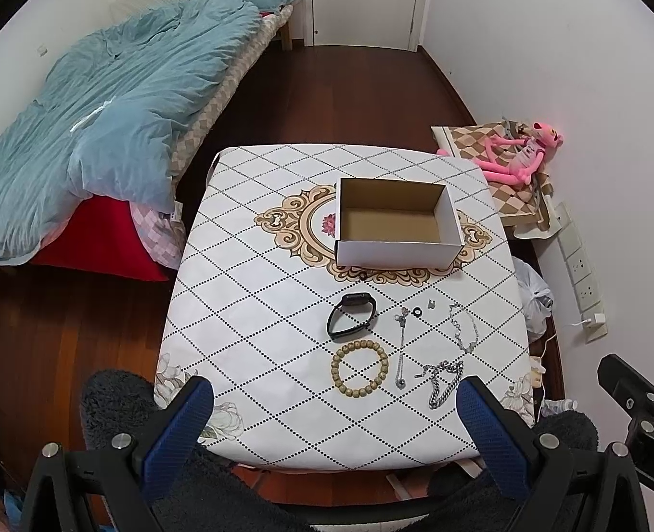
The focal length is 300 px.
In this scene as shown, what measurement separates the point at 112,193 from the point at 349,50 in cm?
224.1

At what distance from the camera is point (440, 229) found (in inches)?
18.34

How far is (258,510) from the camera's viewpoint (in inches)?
9.65

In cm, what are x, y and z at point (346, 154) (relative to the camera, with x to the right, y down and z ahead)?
(3.8, -22.9, 57.3)

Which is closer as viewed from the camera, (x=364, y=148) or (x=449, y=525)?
(x=449, y=525)

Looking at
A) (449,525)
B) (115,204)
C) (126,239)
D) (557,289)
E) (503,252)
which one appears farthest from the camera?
(557,289)

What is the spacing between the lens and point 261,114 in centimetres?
139.6

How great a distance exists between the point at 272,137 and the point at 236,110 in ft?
1.250

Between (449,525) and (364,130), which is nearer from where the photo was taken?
(449,525)

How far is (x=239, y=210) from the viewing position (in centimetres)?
50.2

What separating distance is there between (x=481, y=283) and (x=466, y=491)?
12.55 inches

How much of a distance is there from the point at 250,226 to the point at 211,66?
23.74 inches

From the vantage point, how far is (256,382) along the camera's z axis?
0.360m

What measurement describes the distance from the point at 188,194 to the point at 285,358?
3.217 feet

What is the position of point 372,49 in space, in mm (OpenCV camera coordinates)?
(363, -1821, 1958)

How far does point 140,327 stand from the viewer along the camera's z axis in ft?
2.758

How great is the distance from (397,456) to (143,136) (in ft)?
2.271

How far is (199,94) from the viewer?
629 mm

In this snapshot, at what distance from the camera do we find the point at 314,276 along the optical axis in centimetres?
43.8

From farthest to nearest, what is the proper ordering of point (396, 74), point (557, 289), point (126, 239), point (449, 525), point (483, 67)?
point (396, 74) → point (483, 67) → point (557, 289) → point (126, 239) → point (449, 525)

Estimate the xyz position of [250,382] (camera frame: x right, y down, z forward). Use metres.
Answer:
(-0.103, 0.153, 0.361)

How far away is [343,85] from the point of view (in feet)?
5.155

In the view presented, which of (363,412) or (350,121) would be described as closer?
(363,412)
